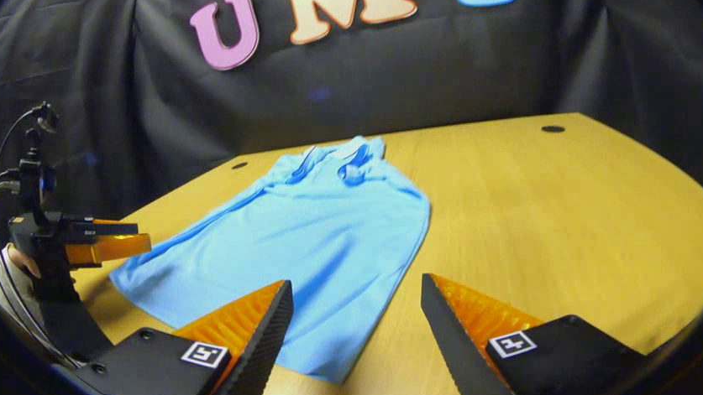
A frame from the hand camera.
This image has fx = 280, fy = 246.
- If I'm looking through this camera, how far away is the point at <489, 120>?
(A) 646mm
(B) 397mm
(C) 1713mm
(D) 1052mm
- (A) 646mm
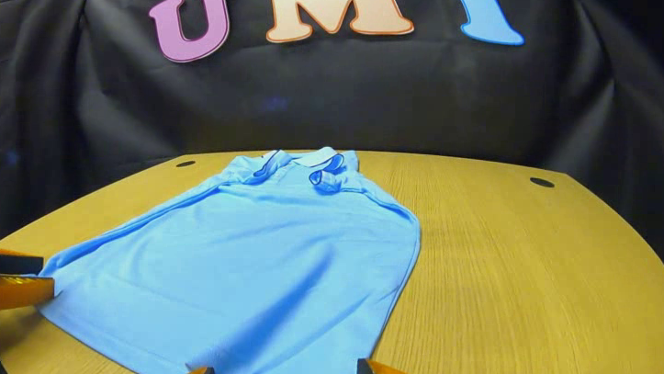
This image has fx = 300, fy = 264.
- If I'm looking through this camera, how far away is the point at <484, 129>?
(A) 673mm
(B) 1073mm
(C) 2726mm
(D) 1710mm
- (A) 673mm
